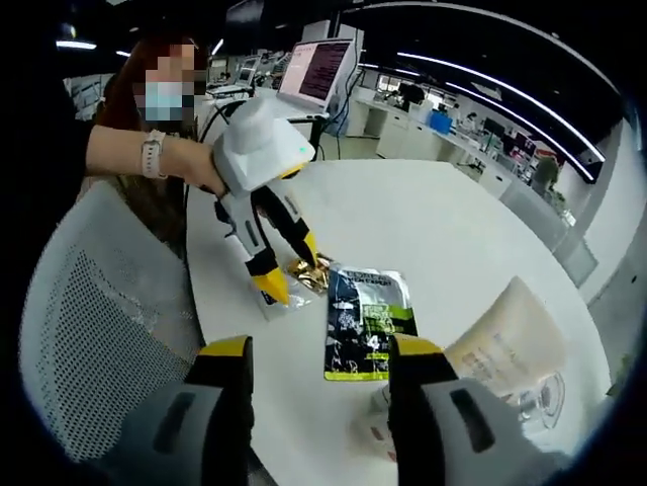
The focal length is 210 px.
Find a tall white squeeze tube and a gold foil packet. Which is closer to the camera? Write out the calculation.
Tall white squeeze tube: pixel (488, 346), depth ≈ 7.1 cm
Gold foil packet: pixel (313, 277), depth ≈ 27.9 cm
Comparison: 7.1 < 27.9
Closer to the camera: tall white squeeze tube
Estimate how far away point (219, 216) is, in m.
0.190
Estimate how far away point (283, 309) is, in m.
0.238
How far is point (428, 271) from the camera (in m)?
0.322
